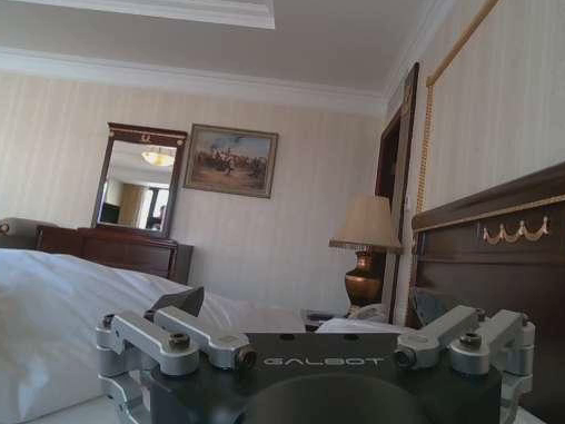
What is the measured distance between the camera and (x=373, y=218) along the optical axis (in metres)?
2.47

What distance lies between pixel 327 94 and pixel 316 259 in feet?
4.96

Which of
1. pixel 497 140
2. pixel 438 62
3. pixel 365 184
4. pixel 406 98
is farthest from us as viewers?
pixel 365 184

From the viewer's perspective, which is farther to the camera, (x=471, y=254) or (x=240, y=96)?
(x=240, y=96)

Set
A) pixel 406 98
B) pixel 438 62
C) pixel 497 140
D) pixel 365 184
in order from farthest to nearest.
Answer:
1. pixel 365 184
2. pixel 406 98
3. pixel 438 62
4. pixel 497 140

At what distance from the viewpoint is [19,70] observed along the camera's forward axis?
161.80 inches

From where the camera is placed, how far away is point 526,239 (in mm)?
1050

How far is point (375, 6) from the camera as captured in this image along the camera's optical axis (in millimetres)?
2625

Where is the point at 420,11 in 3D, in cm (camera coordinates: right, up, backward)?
(84.8, 122.9, -260.1)

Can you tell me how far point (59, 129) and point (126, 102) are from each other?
669 mm

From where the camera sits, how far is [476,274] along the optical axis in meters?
1.35

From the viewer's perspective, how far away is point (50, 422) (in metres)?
0.76

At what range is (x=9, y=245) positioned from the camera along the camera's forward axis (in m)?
3.34

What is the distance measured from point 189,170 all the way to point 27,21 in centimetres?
175.2

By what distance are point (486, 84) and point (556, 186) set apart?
76.6cm

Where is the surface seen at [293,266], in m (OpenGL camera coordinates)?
(0.093, -0.472, -3.828)

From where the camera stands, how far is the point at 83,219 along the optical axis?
12.936 feet

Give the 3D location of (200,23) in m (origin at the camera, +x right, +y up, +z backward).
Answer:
(-0.597, 1.377, -3.133)

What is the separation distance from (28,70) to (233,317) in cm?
401.4

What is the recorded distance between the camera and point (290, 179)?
390.4cm

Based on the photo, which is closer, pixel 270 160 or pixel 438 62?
pixel 438 62

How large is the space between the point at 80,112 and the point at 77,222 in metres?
1.02

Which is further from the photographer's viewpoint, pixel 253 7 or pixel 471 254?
pixel 253 7
